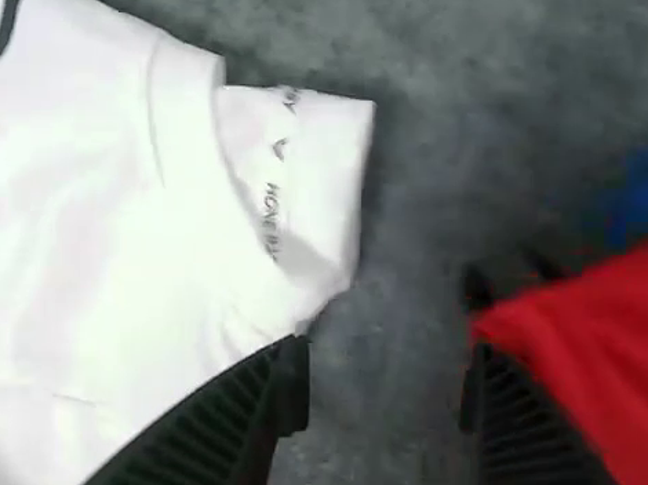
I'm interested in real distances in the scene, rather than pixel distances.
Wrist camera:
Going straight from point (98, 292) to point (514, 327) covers 0.128 metres.
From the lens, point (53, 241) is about 0.196 metres away.
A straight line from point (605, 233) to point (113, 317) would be 0.161 metres long.
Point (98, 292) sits 0.199 metres from the camera.
